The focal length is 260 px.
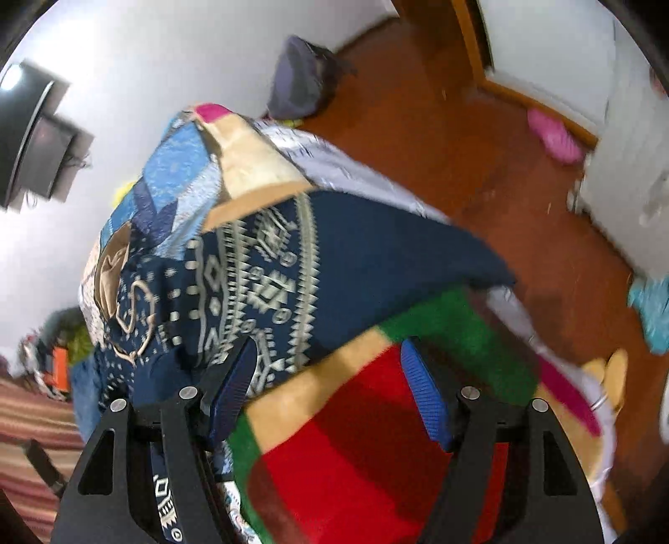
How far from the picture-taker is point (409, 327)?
0.419 ft

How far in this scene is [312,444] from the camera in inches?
4.31

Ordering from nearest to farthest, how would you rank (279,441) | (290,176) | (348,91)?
(279,441)
(290,176)
(348,91)

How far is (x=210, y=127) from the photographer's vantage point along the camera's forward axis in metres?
0.515

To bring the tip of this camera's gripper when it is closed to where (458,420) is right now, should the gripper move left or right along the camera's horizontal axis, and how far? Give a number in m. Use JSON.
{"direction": "right", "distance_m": 0.037}

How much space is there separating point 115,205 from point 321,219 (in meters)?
1.533

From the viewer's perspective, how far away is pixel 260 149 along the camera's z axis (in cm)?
45.2

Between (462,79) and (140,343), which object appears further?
(462,79)

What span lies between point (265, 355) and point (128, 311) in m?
0.214

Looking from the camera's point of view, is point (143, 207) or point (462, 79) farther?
point (462, 79)

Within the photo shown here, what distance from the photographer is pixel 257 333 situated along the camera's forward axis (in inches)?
6.51

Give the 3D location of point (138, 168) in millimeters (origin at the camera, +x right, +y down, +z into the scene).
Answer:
(-1033, -596, 1047)

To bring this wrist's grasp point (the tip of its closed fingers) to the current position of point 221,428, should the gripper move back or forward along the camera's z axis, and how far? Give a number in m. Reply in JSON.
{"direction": "back", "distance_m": 0.067}

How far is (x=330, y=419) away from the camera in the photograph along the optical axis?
0.114 m

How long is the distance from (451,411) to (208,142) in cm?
64.8

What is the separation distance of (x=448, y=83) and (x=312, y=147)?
85.1cm

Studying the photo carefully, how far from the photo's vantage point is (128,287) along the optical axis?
234 millimetres

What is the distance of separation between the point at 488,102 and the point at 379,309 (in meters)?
1.051

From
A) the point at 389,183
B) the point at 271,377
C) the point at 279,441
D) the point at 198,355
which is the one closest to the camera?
the point at 279,441

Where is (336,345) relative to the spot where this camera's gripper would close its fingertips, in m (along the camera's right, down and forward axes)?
(0.005, 0.001, 0.008)

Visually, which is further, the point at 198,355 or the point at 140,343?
the point at 140,343

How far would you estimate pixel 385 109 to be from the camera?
0.924 meters

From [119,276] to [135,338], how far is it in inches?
8.61

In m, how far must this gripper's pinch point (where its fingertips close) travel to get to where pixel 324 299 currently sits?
0.036

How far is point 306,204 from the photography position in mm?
212

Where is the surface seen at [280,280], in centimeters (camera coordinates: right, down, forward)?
(-3.2, 0.2, 17.9)

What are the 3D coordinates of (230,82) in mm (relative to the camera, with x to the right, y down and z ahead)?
(-521, -1057, 1031)
